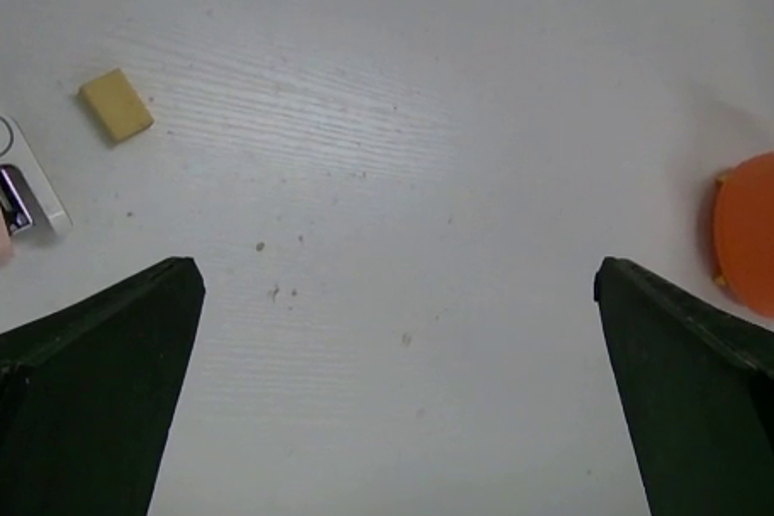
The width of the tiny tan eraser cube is 21 mm.
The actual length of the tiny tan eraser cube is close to 32 mm.
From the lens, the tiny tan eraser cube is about 330 mm away.
